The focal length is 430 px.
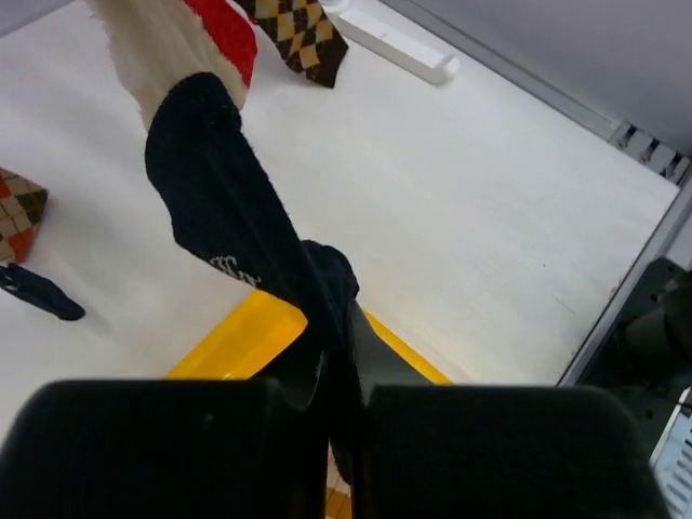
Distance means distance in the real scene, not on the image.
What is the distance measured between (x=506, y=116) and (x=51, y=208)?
0.486 meters

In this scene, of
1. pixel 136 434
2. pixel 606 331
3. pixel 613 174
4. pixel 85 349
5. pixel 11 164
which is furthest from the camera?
pixel 613 174

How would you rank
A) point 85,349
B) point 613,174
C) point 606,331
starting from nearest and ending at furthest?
point 85,349
point 606,331
point 613,174

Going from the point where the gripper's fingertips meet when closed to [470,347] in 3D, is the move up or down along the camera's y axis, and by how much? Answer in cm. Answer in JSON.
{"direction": "down", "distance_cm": 5.6}

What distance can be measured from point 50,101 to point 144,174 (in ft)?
0.497

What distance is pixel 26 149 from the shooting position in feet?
1.406

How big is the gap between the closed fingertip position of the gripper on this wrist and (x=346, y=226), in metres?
0.267

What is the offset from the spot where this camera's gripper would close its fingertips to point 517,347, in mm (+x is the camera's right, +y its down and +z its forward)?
(152, 57, 221)

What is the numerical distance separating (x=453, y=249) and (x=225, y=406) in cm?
39.1

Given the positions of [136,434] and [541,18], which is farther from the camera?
[541,18]

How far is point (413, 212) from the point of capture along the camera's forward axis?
42.2 cm

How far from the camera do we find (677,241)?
42.4 centimetres

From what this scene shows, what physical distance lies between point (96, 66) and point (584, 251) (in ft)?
1.859

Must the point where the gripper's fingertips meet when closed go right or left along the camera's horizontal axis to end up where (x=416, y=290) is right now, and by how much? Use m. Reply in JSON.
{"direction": "right", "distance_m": 0.067}

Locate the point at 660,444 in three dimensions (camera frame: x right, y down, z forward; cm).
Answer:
(25.3, 14.8, 33.9)

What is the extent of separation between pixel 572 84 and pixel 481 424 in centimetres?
62.3

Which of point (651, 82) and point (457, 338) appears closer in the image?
point (457, 338)

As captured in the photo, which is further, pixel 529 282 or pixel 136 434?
pixel 529 282

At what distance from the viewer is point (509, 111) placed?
0.486 metres

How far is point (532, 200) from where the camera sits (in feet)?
1.432

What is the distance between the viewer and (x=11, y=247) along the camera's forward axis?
36.0cm

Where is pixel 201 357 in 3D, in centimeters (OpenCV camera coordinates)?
(-10.1, 6.6, 29.5)

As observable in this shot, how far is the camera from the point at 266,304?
32.2 centimetres

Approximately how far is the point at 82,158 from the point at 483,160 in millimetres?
417

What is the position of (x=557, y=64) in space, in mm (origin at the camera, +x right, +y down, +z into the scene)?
(275, -258, 549)

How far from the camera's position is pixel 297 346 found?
0.334 ft

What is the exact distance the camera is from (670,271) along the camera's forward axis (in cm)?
40.0
